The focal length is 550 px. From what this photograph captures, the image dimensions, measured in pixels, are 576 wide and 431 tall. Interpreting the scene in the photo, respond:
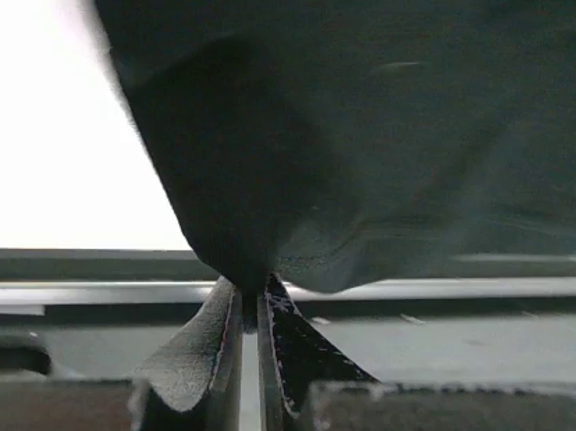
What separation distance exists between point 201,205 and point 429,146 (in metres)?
0.064

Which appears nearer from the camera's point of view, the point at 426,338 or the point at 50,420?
the point at 50,420

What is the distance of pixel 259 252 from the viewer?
160 mm

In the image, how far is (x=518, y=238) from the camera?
7.34 inches

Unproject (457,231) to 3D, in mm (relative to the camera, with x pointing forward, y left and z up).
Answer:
(177, -54, -5)

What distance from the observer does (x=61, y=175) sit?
140 mm

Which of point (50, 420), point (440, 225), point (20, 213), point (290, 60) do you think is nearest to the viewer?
point (50, 420)

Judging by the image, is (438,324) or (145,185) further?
(438,324)

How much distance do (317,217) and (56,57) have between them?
0.273ft

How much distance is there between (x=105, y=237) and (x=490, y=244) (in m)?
0.125

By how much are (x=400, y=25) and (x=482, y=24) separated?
2.0cm

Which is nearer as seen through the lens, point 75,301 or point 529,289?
point 75,301

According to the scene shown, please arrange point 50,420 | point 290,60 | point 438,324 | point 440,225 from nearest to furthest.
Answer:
point 50,420 → point 290,60 → point 440,225 → point 438,324

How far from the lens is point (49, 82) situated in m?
0.120

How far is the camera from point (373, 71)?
0.428 feet

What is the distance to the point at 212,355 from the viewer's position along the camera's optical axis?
0.087 m

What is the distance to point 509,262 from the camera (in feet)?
0.676

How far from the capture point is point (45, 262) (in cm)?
16.2

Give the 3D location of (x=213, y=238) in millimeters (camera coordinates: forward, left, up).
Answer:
(156, 22, -7)

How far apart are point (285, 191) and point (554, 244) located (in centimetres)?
10.2

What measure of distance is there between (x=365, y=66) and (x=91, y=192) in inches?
3.10

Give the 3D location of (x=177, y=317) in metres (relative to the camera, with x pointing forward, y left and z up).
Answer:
(0.193, 0.040, -0.036)

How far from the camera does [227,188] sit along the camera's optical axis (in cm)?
14.7
